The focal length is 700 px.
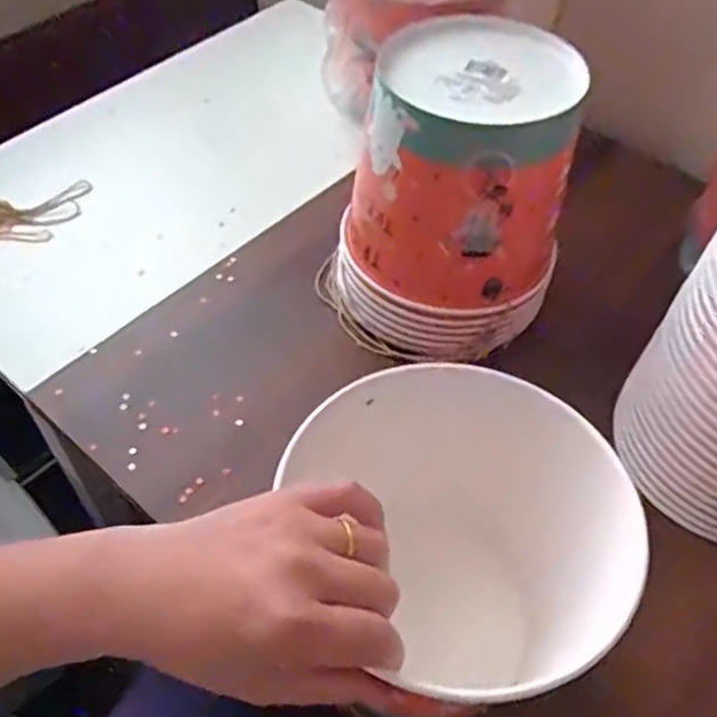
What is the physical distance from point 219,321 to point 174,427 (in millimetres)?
103

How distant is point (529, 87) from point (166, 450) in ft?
1.092

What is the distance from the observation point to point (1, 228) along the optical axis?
61.4 cm

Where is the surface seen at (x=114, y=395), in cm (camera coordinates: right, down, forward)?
(-17.9, 2.8, 50.3)

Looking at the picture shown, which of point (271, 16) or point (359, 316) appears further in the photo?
point (271, 16)

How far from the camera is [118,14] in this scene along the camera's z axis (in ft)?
3.443

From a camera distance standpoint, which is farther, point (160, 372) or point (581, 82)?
point (160, 372)

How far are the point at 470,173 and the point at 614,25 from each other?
1.532 feet

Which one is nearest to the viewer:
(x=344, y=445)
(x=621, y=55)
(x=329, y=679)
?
(x=329, y=679)

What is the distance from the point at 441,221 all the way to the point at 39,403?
1.017 ft

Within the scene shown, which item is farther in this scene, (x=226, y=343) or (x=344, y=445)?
(x=226, y=343)

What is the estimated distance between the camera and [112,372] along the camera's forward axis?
0.517m

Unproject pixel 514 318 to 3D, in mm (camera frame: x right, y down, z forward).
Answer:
(115, -28, 542)

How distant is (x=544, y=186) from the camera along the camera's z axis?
1.531 feet

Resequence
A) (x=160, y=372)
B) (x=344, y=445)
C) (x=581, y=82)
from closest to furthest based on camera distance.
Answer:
(x=344, y=445) < (x=581, y=82) < (x=160, y=372)

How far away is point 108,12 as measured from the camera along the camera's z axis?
1.024 metres

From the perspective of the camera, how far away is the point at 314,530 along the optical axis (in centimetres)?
27.9

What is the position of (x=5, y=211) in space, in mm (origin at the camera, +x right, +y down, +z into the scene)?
(-313, -128, 618)

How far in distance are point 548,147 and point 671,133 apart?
522 mm

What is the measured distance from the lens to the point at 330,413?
13.65 inches

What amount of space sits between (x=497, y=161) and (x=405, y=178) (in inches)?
2.39

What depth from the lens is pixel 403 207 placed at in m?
0.479

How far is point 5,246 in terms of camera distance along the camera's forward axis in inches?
24.11
